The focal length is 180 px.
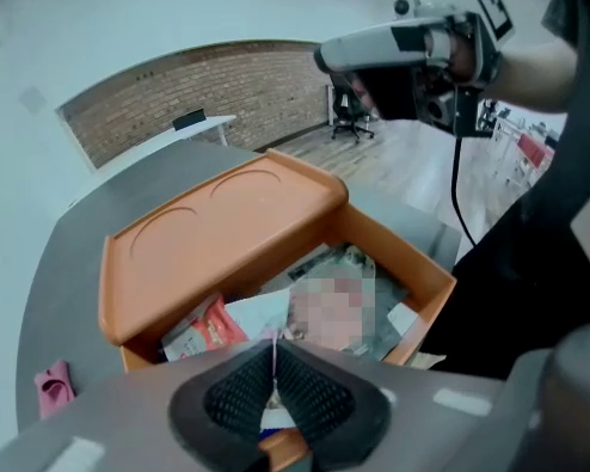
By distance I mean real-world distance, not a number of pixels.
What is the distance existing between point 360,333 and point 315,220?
101 millimetres

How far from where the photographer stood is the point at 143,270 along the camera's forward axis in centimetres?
12.2

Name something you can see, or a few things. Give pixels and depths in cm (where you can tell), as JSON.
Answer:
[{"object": "small packets", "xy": [344, 295], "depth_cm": 15.3}, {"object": "red packet", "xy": [207, 323], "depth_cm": 11.9}, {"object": "white packet", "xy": [263, 313]}]

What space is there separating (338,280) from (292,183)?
10.8cm

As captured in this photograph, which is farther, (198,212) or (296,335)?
(198,212)

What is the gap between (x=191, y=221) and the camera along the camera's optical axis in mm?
161

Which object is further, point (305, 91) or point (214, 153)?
point (305, 91)

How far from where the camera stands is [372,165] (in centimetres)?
177.6

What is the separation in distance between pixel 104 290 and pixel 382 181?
183.9 cm

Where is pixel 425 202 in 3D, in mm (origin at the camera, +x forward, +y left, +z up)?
(1362, -1084, 290)

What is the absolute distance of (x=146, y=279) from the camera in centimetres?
11.6

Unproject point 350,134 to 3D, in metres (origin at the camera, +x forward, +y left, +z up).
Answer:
(2.409, -0.806, 1.442)

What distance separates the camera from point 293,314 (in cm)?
14.2

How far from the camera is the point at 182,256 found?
13.1 cm

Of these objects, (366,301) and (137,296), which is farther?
(366,301)

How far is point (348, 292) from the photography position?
0.510 feet

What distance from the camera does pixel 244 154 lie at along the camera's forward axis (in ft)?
1.490

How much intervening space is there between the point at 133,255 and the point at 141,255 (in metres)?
0.012
